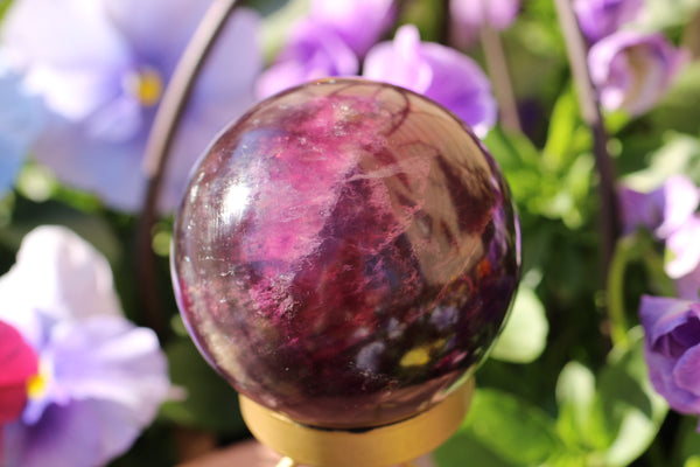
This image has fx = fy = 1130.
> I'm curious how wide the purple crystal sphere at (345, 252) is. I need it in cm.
Maybe 5.9 centimeters.
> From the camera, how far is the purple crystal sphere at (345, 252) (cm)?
It's 18.7 centimeters away.
